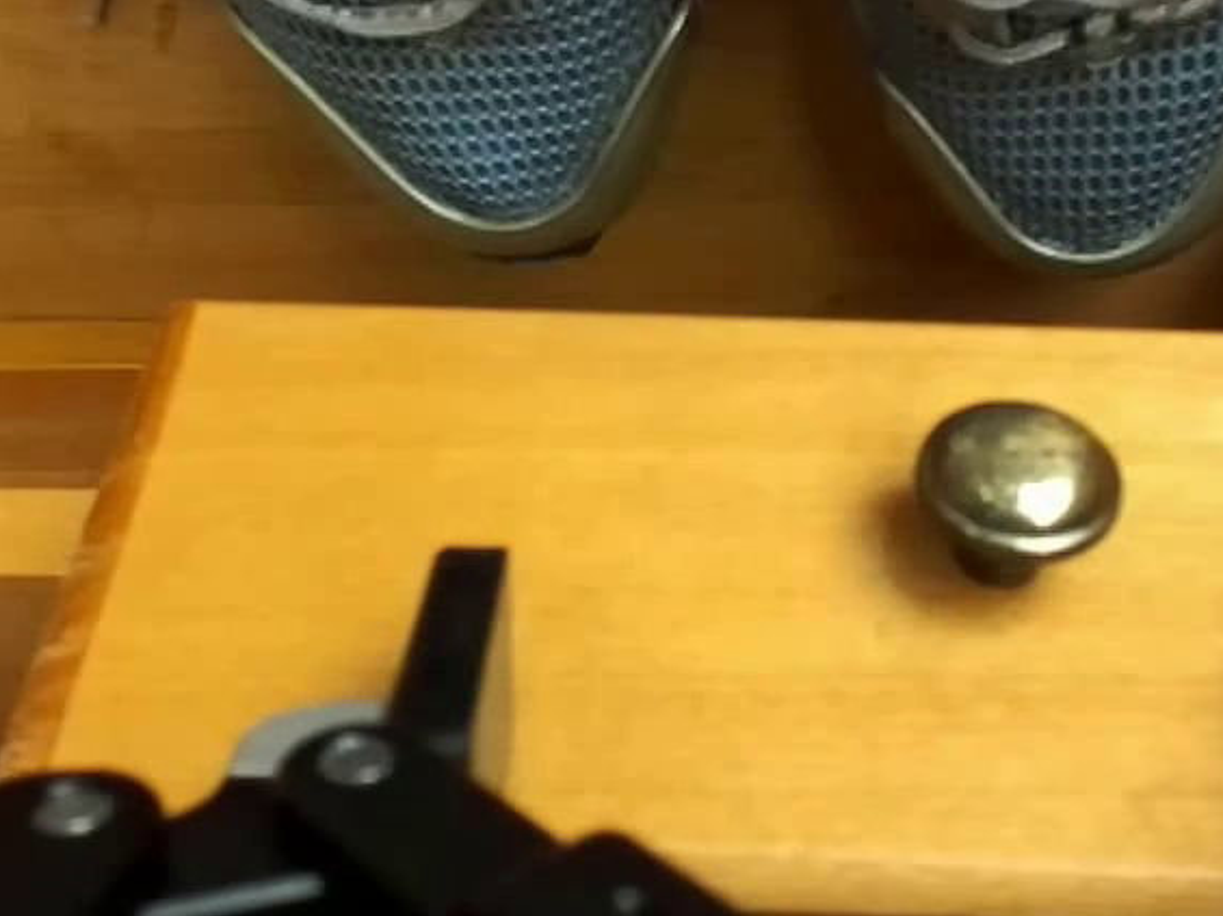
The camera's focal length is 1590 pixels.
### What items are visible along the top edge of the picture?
A pair of shoes.

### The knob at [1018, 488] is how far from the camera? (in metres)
Around 0.160 m.

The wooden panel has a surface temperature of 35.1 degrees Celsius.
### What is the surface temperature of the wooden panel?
The surface temperature of the wooden panel is 35.1 degrees Celsius.

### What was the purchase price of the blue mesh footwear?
That cannot be determined from the photo.

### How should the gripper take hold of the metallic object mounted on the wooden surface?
Grasp it gently around its rim.

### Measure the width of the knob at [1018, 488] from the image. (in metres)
0.019 m, roughly.

